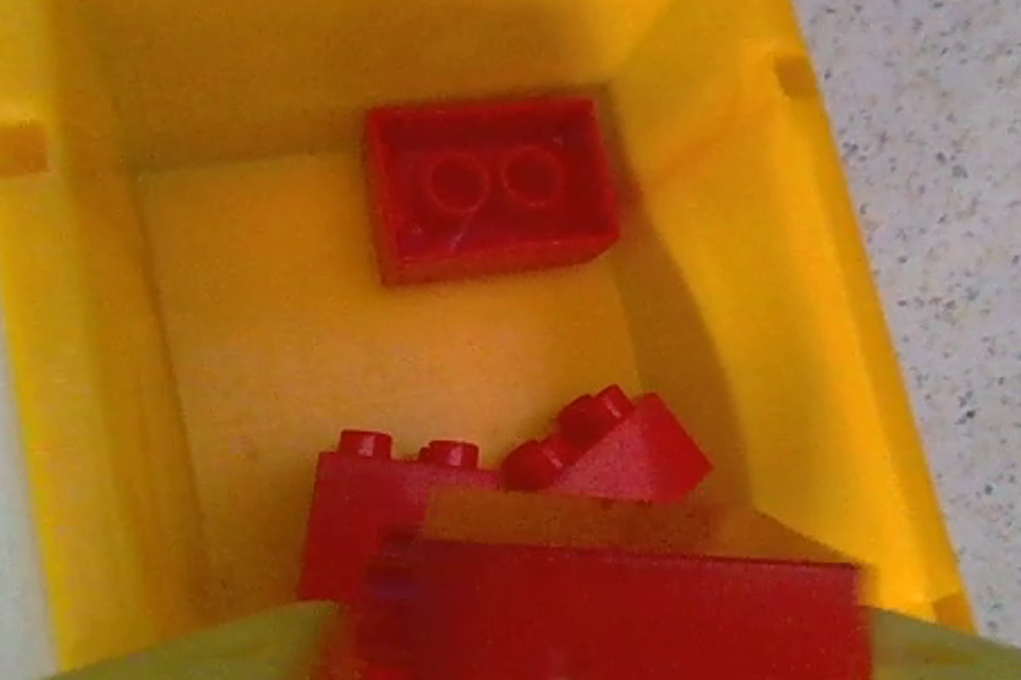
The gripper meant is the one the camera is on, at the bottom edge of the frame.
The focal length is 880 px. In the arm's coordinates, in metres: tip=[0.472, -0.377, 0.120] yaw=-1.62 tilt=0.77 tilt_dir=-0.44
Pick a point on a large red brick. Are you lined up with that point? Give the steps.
Large red brick: at (617, 633)
Going straight down, the gripper lands at: (583, 649)
Error right in the picture ≈ -0.004 m
Error up in the picture ≈ 0.004 m
Picture right, in the arm's axes = (cos(yaw), sin(yaw)) = (cos(-1.62), sin(-1.62)) = (-0.049, -0.999)
Picture up, in the arm's axes = (-sin(yaw), cos(yaw)) = (0.999, -0.049)
Move = error right · picture right + error up · picture up = -0.004 · (-0.049, -0.999) + 0.004 · (0.999, -0.049) = (0.004, 0.004) m
Goal = tip + move = (0.472, -0.377) + (0.004, 0.004) = (0.476, -0.373) m
Distance to move = √(0.004² + 0.004²) = 0.006 m
Lined up (within 0.02 m)? 0.006 < 0.02, so yes
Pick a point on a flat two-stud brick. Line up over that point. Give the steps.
Flat two-stud brick: at (486, 188)
Going straight down, the gripper lands at: (583, 649)
Error right in the picture ≈ 0.004 m
Error up in the picture ≈ 0.080 m
Picture right, in the arm's axes = (cos(yaw), sin(yaw)) = (cos(-1.62), sin(-1.62)) = (-0.049, -0.999)
Picture up, in the arm's axes = (-sin(yaw), cos(yaw)) = (0.999, -0.049)
Move = error right · picture right + error up · picture up = 0.004 · (-0.049, -0.999) + 0.080 · (0.999, -0.049) = (0.080, -0.008) m
Goal = tip + move = (0.472, -0.377) + (0.080, -0.008) = (0.552, -0.385) m
Distance to move = √(0.080² + (-0.008)²) = 0.080 m
Lined up before the move (within 0.02 m)? 0.080 ≥ 0.02, so no
